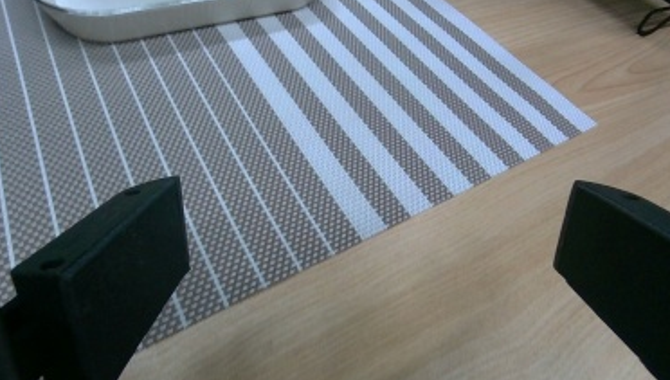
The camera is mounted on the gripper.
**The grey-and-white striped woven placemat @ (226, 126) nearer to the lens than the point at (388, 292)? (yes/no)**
No

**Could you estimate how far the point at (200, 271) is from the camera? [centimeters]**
12.6

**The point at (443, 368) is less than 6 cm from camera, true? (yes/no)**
No

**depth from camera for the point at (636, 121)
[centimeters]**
21.0

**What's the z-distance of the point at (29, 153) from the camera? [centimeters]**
14.2

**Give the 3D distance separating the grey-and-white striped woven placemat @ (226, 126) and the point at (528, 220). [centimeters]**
13.0

